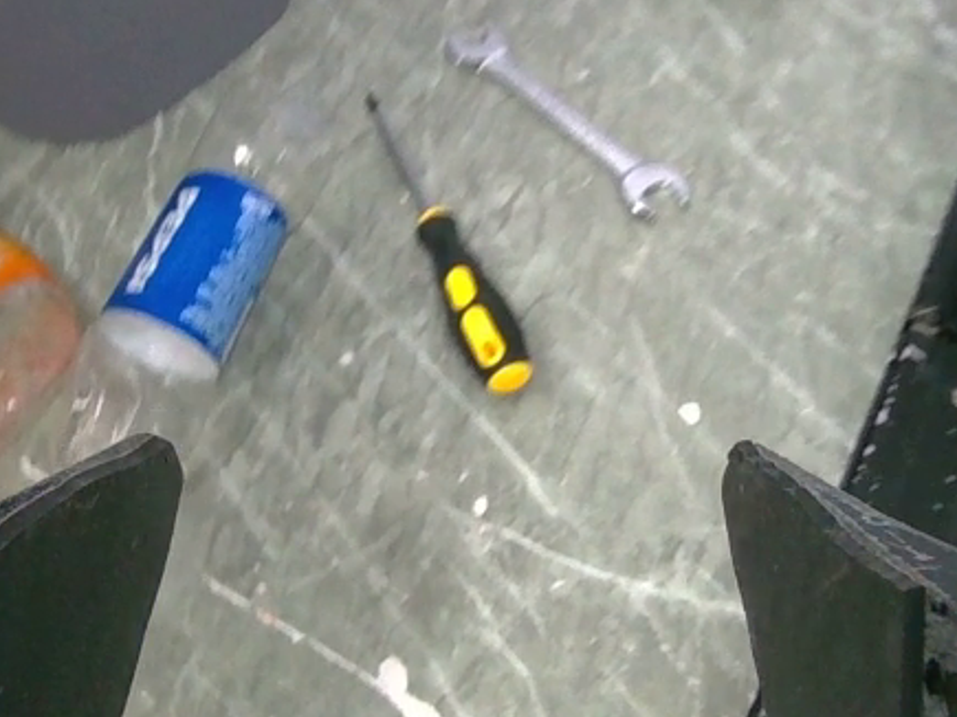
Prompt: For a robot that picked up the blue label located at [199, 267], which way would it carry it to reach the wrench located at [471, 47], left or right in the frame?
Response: Right

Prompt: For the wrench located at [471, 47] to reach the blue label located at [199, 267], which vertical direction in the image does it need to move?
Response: Down

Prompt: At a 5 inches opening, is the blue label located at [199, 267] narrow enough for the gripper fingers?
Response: Yes

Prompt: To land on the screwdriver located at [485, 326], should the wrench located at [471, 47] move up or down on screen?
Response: Down

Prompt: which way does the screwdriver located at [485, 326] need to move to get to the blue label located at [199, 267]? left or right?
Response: Left

